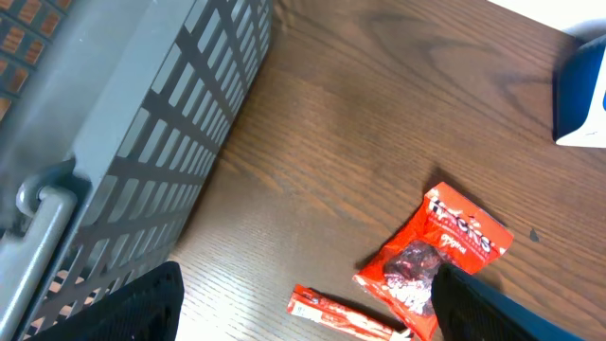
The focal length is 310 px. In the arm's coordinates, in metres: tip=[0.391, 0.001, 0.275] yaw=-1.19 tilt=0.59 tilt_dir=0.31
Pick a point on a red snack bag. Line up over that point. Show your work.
Red snack bag: pixel (451, 233)
Spot straight below the gripper: (292, 229)
Offset right in the picture ≈ 0.179 m
Offset up in the picture ≈ -0.002 m
Picture right, in the arm's axes = (cos(yaw), sin(yaw)) = (cos(-1.19), sin(-1.19)) = (0.372, -0.928)
Picture up, in the arm's axes = (-sin(yaw), cos(yaw)) = (0.928, 0.372)
Move = offset right × picture right + offset up × picture up = 0.179 × (0.372, -0.928) + (-0.002) × (0.928, 0.372) = (0.065, -0.167) m
New position = tip + move = (0.391, 0.001) + (0.065, -0.167) = (0.456, -0.166) m
Distance to move = √(0.065² + (-0.167)²) = 0.179 m
Lined up to begin with (within 0.02 m)? 0.179 ≥ 0.02, so no
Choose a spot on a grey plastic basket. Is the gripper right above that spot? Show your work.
Grey plastic basket: pixel (120, 115)
Spot straight below the gripper: (292, 229)
Offset right in the picture ≈ -0.070 m
Offset up in the picture ≈ 0.057 m
Picture right, in the arm's axes = (cos(yaw), sin(yaw)) = (cos(-1.19), sin(-1.19)) = (0.372, -0.928)
Picture up, in the arm's axes = (-sin(yaw), cos(yaw)) = (0.928, 0.372)
Move = offset right × picture right + offset up × picture up = -0.070 × (0.372, -0.928) + 0.057 × (0.928, 0.372) = (0.027, 0.086) m
New position = tip + move = (0.391, 0.001) + (0.027, 0.086) = (0.418, 0.087) m
Distance to move = √(0.027² + 0.086²) = 0.090 m
Lined up (within 0.02 m)? 0.090 ≥ 0.02, so no
